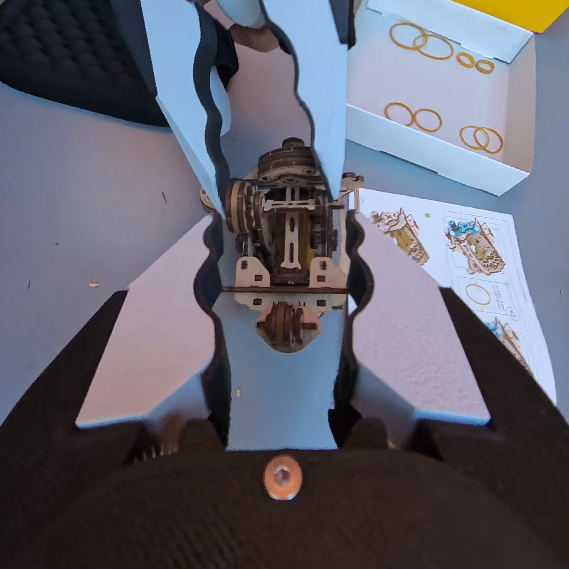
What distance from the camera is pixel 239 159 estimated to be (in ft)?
0.826

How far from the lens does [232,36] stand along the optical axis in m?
0.174

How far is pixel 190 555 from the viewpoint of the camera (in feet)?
0.157

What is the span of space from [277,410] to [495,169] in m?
0.239

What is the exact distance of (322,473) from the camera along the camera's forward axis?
0.054 m

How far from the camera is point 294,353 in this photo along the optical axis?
21.8cm

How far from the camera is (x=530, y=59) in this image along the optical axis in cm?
29.4

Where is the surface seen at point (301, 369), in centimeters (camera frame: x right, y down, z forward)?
(1.1, 5.1, 21.6)

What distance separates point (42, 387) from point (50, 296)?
0.540 ft

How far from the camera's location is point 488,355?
7.5cm

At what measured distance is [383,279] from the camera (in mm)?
95

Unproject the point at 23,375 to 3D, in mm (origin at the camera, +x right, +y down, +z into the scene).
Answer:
(-143, 48, 194)

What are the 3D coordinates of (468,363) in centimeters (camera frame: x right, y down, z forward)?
(4.0, 1.6, 7.4)

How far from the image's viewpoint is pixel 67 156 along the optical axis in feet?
0.762

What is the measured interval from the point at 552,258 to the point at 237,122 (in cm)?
27.9

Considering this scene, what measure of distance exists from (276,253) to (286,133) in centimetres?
13.9

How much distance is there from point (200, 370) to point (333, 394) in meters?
0.155
